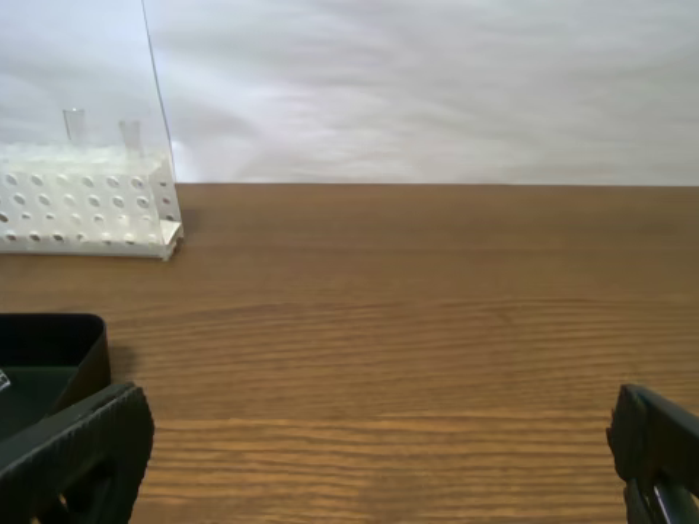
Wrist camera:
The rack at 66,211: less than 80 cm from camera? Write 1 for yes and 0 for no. 1
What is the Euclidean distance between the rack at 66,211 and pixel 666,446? Close to 49.2 cm.
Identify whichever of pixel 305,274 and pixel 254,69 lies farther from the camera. It would be pixel 254,69.
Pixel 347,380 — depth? About 33.5 cm.
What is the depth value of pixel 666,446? Around 7.5 cm.
